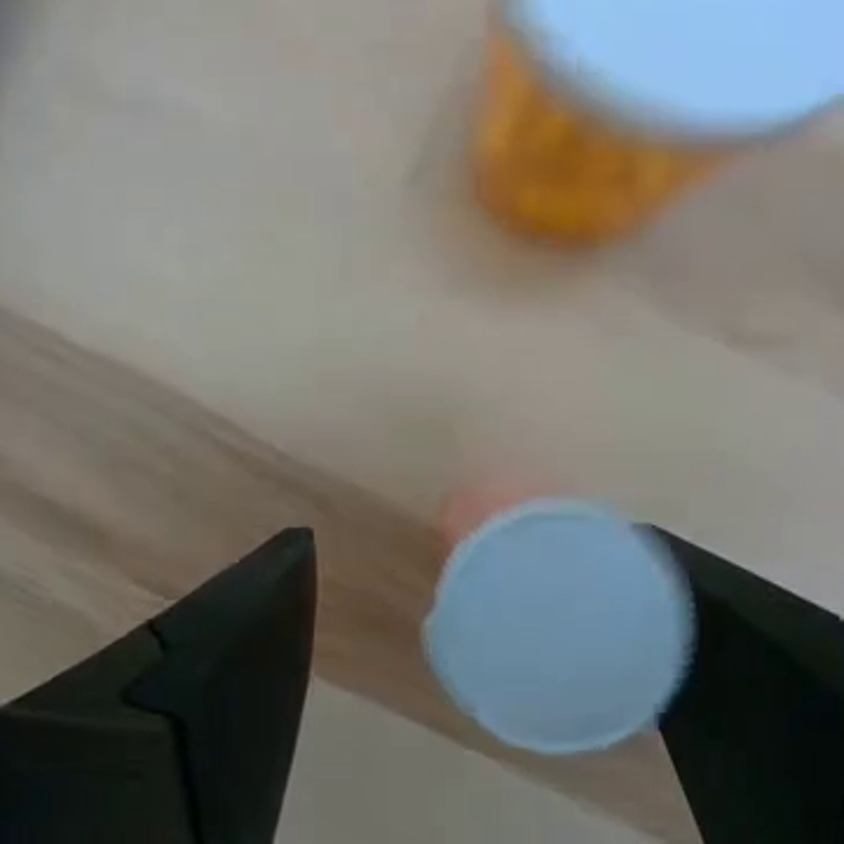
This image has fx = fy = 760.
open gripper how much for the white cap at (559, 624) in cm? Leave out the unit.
2.6
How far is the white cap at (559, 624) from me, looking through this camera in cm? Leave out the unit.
7.6
